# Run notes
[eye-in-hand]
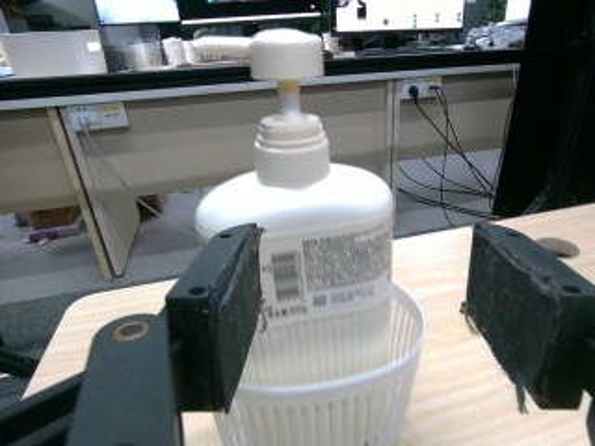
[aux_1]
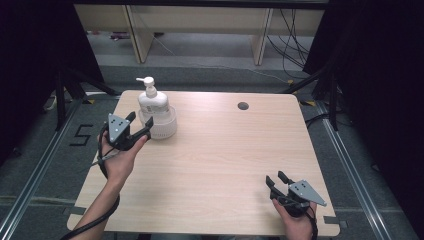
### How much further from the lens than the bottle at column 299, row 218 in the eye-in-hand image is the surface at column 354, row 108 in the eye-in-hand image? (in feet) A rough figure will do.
4

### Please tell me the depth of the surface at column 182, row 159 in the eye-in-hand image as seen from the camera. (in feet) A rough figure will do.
5

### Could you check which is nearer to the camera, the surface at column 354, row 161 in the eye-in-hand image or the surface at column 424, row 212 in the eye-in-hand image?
surface at column 354, row 161 in the eye-in-hand image

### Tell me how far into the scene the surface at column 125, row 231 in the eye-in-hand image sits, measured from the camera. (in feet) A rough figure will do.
6

